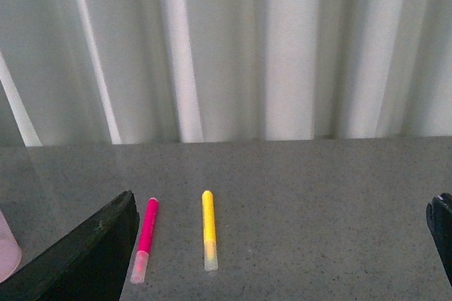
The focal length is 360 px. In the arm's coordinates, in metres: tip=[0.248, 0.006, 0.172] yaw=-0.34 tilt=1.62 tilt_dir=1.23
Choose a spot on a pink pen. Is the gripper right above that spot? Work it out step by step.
Pink pen: pixel (138, 271)
Spot straight below the gripper: below the image
Offset right in the image ≈ -0.142 m
Offset up in the image ≈ 0.207 m
Image right, in the arm's axes = (cos(yaw), sin(yaw)) = (cos(-0.34), sin(-0.34)) = (0.943, -0.333)
Image up, in the arm's axes = (-sin(yaw), cos(yaw)) = (0.333, 0.943)
Move = offset right · image right + offset up · image up = -0.142 · (0.943, -0.333) + 0.207 · (0.333, 0.943) = (-0.065, 0.242) m
New position = tip + move = (0.248, 0.006) + (-0.065, 0.242) = (0.183, 0.248) m
Length of the move = √((-0.065)² + 0.242²) = 0.251 m
Lined up (within 0.02 m)? 0.251 ≥ 0.02, so no
